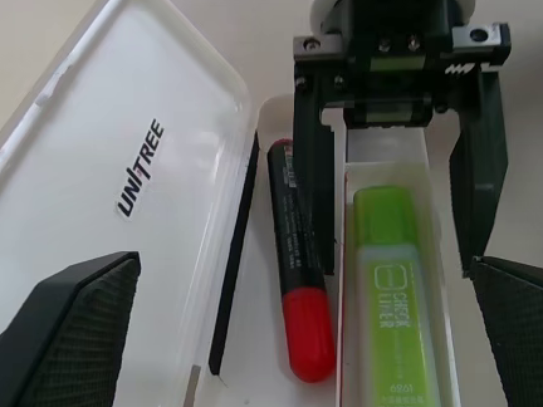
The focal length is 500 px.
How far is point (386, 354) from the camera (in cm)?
17.2
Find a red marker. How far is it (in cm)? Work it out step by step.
Position in the image: (306, 307)
Opposite edges: (278, 263), (317, 258)
Size in pixels = sqrt((317 - 278)^2 + (263 - 258)^2) = 39 px
Actual size: about 1.6 cm
Depth = focal length * actual size / size in pixels = 500 * 1.6 / 39 = 20.5 cm
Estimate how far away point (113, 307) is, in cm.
8.7
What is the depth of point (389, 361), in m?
0.170
